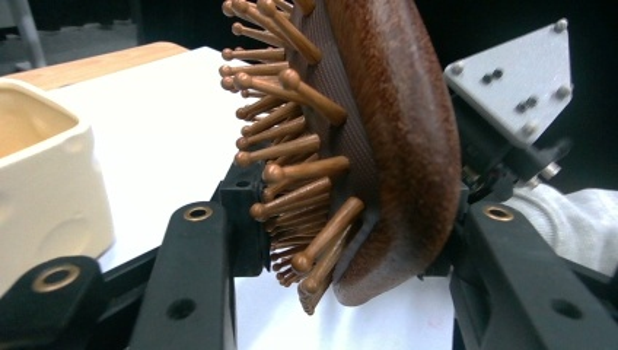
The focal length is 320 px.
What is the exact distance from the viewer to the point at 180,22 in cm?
117.2

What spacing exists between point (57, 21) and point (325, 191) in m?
2.44

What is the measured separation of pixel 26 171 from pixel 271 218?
14.0 centimetres

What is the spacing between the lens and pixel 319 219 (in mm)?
91

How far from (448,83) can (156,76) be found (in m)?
0.44

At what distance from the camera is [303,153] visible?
0.09 meters

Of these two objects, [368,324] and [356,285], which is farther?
[368,324]

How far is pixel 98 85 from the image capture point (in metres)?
0.41

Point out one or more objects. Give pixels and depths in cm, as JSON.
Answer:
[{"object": "cup", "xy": [45, 181], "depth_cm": 16.3}, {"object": "bristles", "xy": [292, 191], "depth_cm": 8.4}]

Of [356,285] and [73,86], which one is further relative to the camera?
[73,86]

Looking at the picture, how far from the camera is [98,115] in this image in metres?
0.36

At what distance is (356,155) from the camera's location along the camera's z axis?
0.07 m

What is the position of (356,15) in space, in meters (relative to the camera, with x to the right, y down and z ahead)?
(0.010, -0.031, 0.062)

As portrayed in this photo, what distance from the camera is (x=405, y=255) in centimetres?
6.6

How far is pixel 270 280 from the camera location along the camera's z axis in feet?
0.82

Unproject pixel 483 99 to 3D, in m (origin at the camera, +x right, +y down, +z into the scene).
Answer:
(0.083, -0.035, 0.149)

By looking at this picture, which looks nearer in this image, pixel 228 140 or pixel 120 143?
pixel 120 143
